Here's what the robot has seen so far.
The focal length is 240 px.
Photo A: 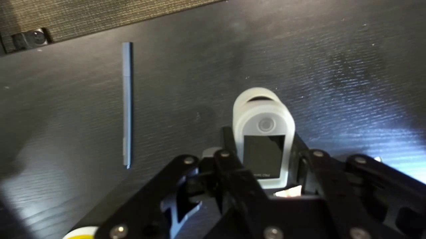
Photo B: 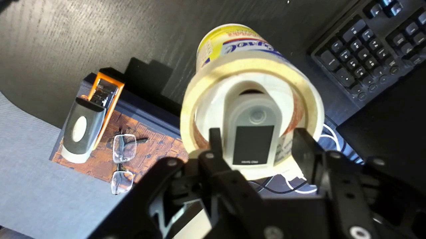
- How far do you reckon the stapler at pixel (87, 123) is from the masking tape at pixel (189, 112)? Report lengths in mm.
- Best guess: 162 mm.
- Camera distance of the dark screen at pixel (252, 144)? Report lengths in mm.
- That's 171 mm.
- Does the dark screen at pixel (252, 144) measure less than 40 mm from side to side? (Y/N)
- Y
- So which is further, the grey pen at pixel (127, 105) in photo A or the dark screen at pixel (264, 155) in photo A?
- It's the grey pen.
